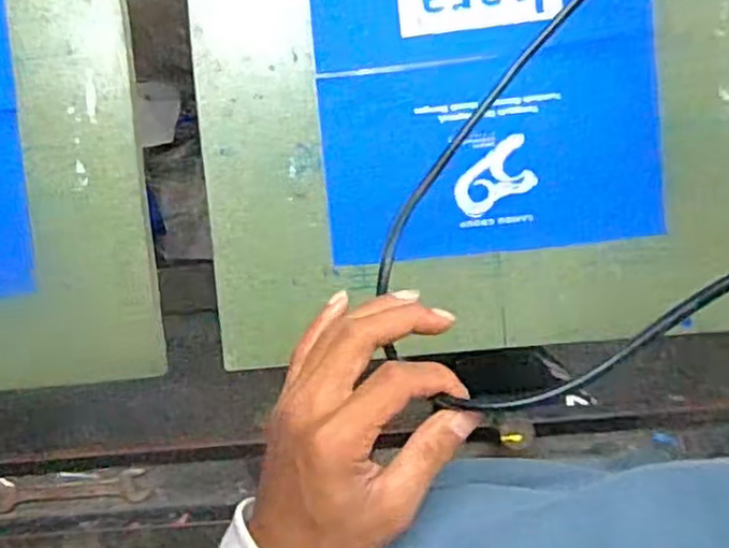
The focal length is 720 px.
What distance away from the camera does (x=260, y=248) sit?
57.5cm

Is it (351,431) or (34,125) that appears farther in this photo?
(34,125)

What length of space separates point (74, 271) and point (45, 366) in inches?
3.45

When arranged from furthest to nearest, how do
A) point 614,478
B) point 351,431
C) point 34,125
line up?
point 34,125, point 614,478, point 351,431

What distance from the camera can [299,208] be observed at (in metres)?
0.578

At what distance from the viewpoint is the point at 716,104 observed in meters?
0.600

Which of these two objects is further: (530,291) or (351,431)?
(530,291)

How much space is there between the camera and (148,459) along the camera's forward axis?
22.71 inches

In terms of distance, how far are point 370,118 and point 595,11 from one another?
0.180 meters

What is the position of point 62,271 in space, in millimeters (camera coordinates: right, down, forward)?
(-253, -2, 570)

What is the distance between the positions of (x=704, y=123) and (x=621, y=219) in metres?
0.095

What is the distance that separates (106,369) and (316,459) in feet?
1.079

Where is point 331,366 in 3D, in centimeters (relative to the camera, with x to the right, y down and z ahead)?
(-1.8, 4.4, 34.2)

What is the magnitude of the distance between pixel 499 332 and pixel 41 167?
0.390 meters

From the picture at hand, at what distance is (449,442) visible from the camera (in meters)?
0.338

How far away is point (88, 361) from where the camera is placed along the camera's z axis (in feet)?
1.901

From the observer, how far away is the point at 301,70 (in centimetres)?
57.2

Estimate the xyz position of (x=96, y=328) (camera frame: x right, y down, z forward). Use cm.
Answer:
(-22.6, 4.6, 57.6)

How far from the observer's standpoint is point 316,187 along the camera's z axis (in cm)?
57.9

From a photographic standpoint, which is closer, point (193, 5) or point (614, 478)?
point (614, 478)

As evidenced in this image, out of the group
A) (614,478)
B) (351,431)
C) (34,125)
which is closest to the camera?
(351,431)

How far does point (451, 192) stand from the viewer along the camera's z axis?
57.9cm

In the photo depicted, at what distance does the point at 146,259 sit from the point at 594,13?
15.39 inches
